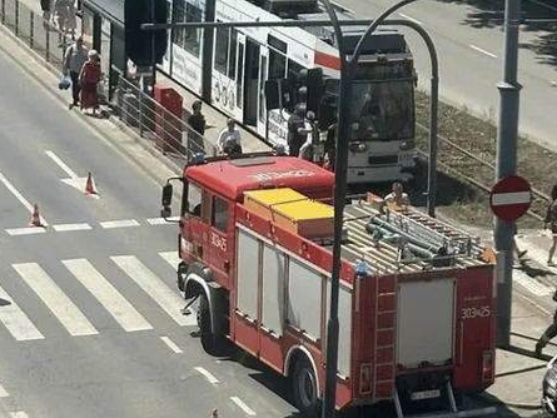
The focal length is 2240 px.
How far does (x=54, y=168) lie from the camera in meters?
44.1

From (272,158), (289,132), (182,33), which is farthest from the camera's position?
(182,33)

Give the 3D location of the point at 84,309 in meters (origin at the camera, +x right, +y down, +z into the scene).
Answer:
(-3.00, 1.56, 34.90)

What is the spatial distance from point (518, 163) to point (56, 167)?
9123 mm

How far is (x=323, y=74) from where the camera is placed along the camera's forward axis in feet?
126

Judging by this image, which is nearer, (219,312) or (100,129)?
(219,312)

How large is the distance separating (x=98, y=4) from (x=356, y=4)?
42.2 ft

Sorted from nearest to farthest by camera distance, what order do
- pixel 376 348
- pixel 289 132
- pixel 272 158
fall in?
1. pixel 376 348
2. pixel 272 158
3. pixel 289 132

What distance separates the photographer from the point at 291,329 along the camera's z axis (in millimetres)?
29598

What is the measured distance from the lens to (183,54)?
50.2 meters

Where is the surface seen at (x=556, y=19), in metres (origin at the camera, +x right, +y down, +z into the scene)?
(6.86, -4.68, 55.16)

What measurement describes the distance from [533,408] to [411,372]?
2749 millimetres

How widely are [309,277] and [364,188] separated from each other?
13.3 meters

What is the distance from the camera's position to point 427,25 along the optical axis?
193 feet

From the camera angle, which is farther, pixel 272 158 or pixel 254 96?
pixel 254 96

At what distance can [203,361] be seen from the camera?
106 feet

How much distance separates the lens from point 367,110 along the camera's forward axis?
4165 cm

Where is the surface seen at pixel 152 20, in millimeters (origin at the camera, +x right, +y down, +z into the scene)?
(-1537, -2290, 27299)

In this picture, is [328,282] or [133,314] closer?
[328,282]

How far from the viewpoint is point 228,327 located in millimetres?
32024

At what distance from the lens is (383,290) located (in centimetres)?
2774

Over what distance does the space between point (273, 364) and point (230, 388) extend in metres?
1.07

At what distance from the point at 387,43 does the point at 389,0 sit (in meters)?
19.6
